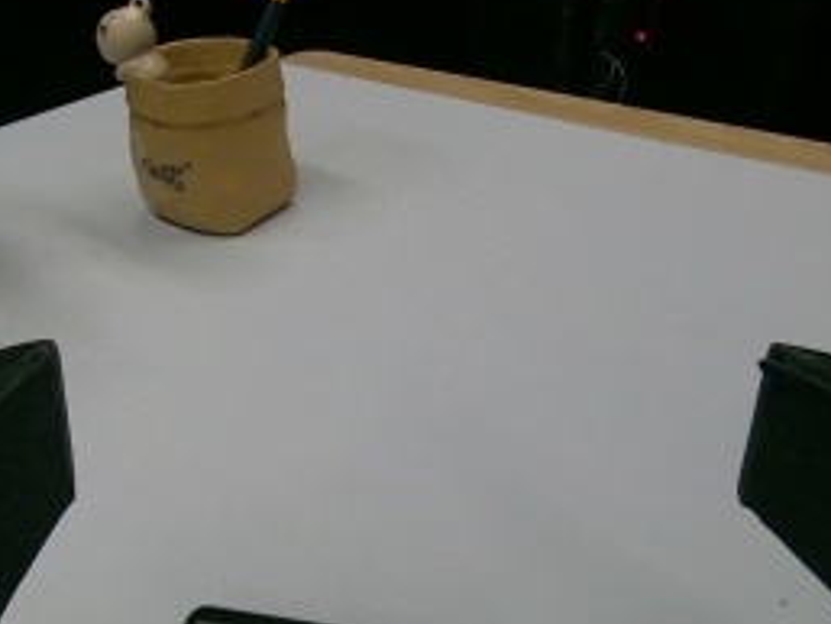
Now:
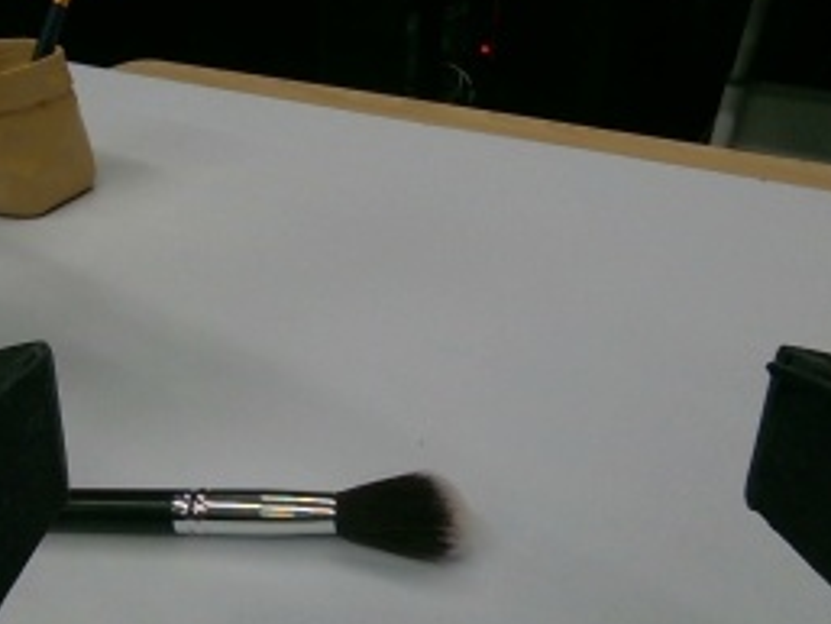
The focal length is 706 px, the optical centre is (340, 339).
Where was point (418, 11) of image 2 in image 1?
out of view
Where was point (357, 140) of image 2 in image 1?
[584, 158]
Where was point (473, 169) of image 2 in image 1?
[740, 203]
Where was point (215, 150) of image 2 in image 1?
[419, 163]
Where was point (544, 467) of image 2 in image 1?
out of view
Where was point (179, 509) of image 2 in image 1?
out of view
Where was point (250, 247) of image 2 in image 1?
[487, 291]
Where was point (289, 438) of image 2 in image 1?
[599, 572]
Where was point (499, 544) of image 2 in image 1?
out of view
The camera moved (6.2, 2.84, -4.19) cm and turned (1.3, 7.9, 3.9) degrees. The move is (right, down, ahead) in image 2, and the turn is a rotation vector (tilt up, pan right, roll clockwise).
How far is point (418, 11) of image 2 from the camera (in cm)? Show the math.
In image 1: out of view, so can't triangulate
Depth by eye ≈ 166.6 cm
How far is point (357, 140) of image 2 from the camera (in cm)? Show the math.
In image 1: (584, 158)
Lens distortion: small
With the camera's turn undone = (584, 158) rotated by (-1.3, -7.9, -3.9) degrees = (467, 169)
Shift in x = 467 - 357 = 110 px
Pixels from centre = 467 - 340 = 127 px
Depth = (focal length × move right - pixels from centre × move ahead) / shift = (706 × 6.2 - 127 × (-4.19)) / 110 = (4377.2 - (-532.13)) / 110 = 4909.33 / 110 = 44.6 cm
